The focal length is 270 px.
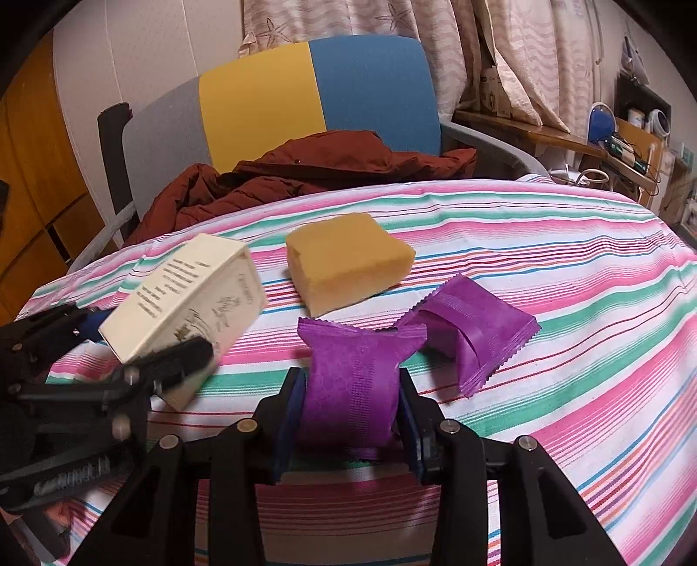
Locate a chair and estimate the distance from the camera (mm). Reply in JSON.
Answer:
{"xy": [314, 96], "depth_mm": 620}

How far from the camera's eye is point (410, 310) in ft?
0.48

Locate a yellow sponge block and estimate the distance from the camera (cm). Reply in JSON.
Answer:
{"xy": [346, 261], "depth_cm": 14.9}

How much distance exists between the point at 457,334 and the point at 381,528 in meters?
0.09

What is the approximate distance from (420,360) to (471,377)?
0.03m

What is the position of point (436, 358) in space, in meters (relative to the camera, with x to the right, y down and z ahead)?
(0.047, 0.028, 0.135)

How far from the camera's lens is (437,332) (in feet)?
0.40

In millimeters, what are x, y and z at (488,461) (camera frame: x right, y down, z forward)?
(43, 47, 62)

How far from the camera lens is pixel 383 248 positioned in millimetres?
156

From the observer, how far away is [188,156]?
26.37 inches

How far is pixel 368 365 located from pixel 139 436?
0.09 m

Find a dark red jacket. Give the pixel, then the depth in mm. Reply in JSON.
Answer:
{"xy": [305, 174], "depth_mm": 386}

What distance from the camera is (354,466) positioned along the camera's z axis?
0.10 metres

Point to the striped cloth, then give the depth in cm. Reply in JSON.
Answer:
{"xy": [566, 305], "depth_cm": 14.1}

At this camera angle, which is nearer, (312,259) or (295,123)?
(312,259)

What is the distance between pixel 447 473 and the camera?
61mm

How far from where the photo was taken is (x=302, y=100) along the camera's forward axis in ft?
2.04

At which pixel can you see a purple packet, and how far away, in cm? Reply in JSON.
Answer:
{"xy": [353, 383], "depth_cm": 9.5}

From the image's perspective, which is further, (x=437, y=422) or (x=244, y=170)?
(x=244, y=170)

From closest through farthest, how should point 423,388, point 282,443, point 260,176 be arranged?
point 282,443 → point 423,388 → point 260,176

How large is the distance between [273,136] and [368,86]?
13.22 inches

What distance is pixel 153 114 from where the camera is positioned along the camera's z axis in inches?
22.40
